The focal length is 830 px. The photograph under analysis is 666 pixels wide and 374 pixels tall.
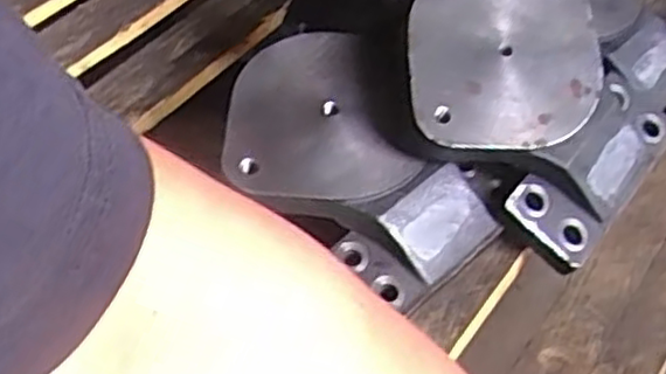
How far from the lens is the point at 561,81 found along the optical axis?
0.53m

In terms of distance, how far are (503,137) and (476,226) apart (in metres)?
0.06

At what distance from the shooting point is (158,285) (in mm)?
190

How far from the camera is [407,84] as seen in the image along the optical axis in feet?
1.66

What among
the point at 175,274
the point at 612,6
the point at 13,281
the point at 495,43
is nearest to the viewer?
the point at 13,281

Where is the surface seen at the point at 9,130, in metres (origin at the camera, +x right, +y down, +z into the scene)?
(-0.059, -0.010, 0.151)

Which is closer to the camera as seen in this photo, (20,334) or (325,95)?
(20,334)

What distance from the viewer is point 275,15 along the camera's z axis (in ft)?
2.54

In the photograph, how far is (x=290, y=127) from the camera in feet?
1.80

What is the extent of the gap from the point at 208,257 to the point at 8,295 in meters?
0.05

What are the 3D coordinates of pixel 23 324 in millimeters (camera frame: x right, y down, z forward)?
(-59, 26, 159)

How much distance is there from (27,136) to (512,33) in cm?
42.0

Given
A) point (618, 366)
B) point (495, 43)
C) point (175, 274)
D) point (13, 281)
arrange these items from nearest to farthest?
point (13, 281) < point (175, 274) < point (618, 366) < point (495, 43)

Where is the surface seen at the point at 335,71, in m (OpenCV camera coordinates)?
(0.002, -0.078, 0.556)

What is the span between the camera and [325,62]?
561 millimetres

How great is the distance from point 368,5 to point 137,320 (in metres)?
0.40

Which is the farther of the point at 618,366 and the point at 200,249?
the point at 618,366

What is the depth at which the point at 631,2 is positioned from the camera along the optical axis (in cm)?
63.7

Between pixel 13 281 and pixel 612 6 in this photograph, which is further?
pixel 612 6

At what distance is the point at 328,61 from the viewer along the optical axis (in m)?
0.56

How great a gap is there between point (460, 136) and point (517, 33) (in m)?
0.09

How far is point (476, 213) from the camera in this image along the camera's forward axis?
53.3 cm

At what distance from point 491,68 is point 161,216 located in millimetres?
363
